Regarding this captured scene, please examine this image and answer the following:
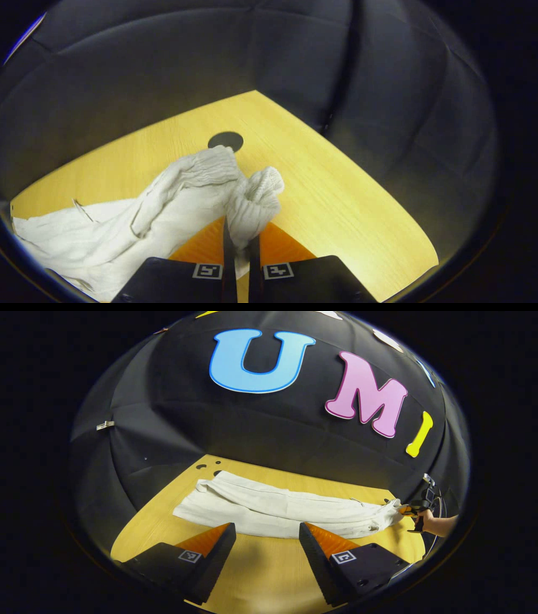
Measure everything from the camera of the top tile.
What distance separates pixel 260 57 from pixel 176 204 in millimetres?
341

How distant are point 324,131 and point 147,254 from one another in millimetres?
524

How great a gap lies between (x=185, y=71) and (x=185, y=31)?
0.279 feet

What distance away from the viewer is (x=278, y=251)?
9.0 cm

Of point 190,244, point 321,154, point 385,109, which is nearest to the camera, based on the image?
point 190,244

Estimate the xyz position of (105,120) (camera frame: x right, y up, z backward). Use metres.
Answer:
(-0.289, 0.061, -0.198)

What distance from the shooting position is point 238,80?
333 millimetres

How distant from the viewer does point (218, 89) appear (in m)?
0.321

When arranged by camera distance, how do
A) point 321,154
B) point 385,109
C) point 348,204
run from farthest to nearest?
point 385,109, point 321,154, point 348,204

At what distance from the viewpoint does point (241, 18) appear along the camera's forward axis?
0.698ft

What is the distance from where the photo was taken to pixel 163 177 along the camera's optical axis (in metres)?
0.165

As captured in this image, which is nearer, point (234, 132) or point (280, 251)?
point (280, 251)

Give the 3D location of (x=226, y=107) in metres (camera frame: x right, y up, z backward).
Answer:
(-0.087, 0.104, -0.341)

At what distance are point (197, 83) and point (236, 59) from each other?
0.303ft

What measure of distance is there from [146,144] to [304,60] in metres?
0.400

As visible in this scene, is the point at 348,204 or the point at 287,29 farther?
the point at 287,29

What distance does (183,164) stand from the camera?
7.03 inches

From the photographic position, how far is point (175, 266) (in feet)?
0.188

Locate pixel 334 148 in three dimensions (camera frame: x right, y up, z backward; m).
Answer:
(0.103, 0.005, -0.255)

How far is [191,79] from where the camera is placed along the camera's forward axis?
0.262 metres

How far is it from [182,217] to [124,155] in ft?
0.630

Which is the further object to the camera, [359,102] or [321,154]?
[359,102]

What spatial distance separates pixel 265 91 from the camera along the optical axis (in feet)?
1.311
